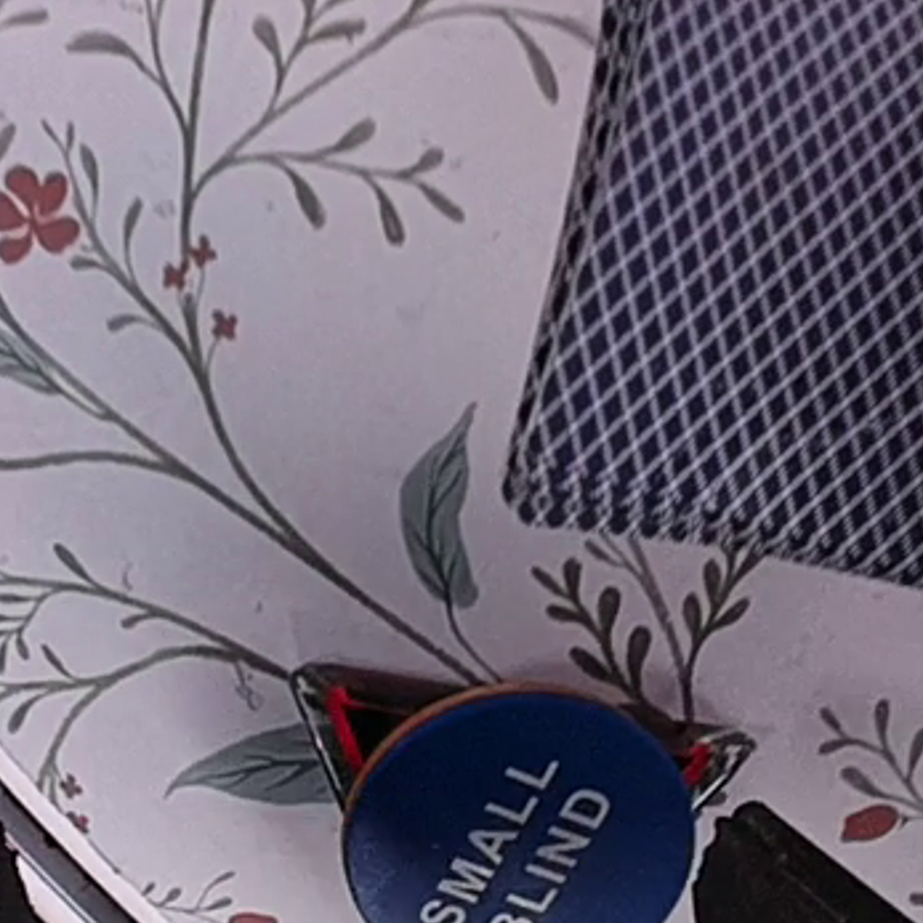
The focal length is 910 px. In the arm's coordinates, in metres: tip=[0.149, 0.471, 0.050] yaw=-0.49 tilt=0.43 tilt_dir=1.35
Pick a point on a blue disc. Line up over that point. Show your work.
Blue disc: at (520, 825)
Where the gripper would land: (376, 804)
Offset right in the picture: about 0.019 m
Offset up in the picture: about -0.004 m
Picture right, in the arm's axes = (cos(yaw), sin(yaw)) = (cos(-0.49), sin(-0.49)) = (0.882, -0.471)
Picture up, in the arm's axes = (-sin(yaw), cos(yaw)) = (0.471, 0.882)
Move = offset right * picture right + offset up * picture up = 0.019 * (0.882, -0.471) + (-0.004) * (0.471, 0.882) = (0.015, -0.012) m
Goal = tip + move = (0.149, 0.471) + (0.015, -0.012) = (0.164, 0.459) m
Length of the move = sqrt(0.015^2 + (-0.012)^2) = 0.019 m
Lined up already (within 0.02 m)? 0.019 < 0.02, so yes
